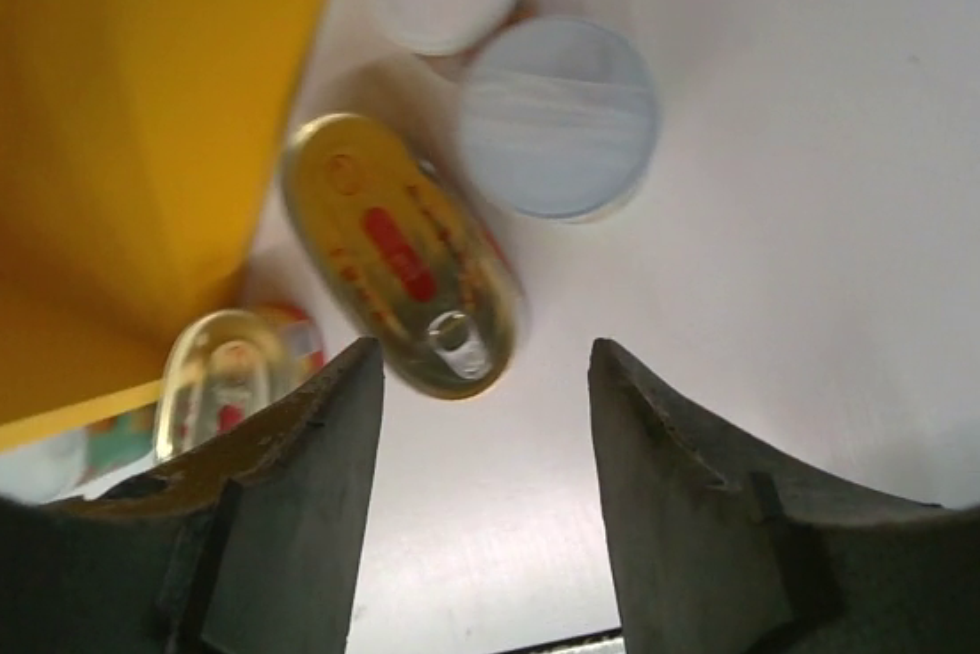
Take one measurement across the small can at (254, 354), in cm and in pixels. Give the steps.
True span ≈ 8.1 cm
Edge pixels: (160, 401), (311, 326)
Span in pixels = sqrt((311 - 160)^2 + (401 - 326)^2) = 169 px
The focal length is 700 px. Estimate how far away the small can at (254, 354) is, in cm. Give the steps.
Distance from the camera = focal length * true span / span in pixels = 700 * 8.1 / 169 = 33.6 cm
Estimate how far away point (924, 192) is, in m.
0.303
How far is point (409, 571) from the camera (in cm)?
36.3
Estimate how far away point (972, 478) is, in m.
0.304
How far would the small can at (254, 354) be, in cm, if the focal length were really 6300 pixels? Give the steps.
Distance from the camera = focal length * true span / span in pixels = 6300 * 8.1 / 169 = 302.0 cm
